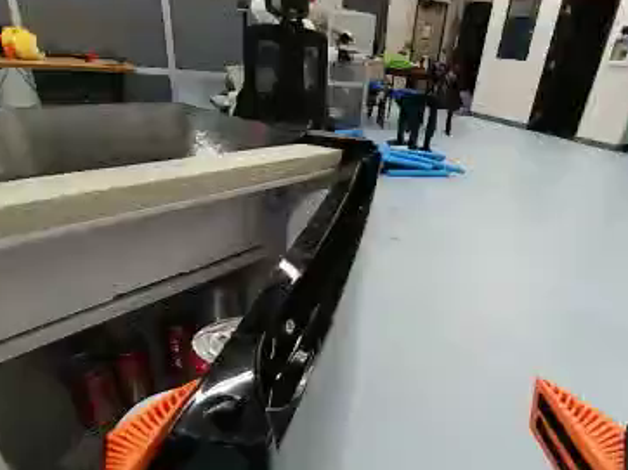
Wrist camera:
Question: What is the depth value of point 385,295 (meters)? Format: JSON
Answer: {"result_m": 1.72}

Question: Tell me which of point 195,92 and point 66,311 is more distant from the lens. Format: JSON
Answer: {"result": "point 195,92"}

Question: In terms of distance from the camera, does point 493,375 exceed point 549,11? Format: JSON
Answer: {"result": false}

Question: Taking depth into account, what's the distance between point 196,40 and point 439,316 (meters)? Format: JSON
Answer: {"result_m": 2.53}

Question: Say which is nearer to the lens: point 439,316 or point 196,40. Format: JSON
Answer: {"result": "point 439,316"}

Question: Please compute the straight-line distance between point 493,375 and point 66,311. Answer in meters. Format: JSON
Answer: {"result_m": 1.25}

